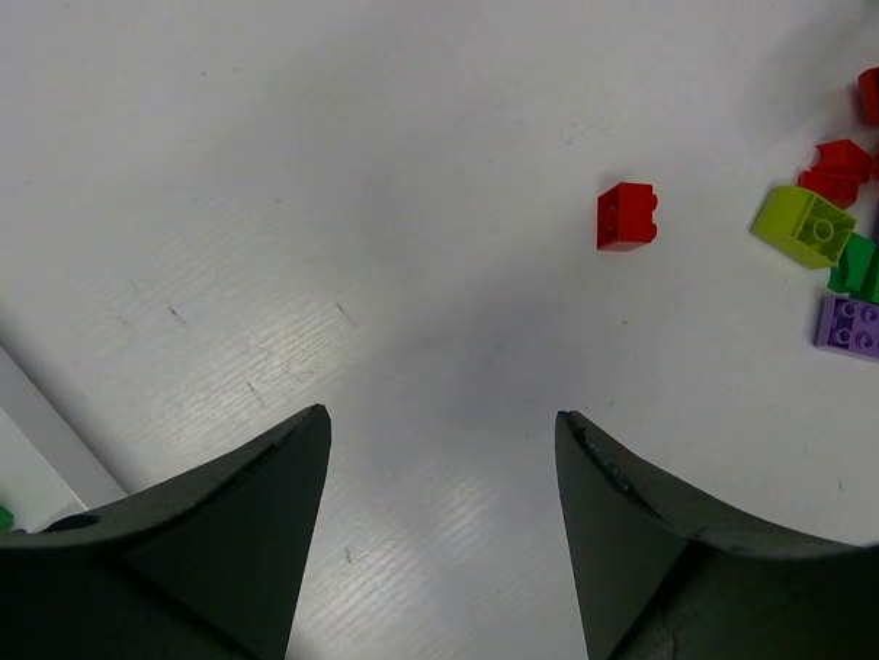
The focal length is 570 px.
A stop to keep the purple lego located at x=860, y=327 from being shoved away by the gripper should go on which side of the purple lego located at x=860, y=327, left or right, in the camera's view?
right

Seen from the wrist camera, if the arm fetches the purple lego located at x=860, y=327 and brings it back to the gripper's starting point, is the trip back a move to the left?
yes

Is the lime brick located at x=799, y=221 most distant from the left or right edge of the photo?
left

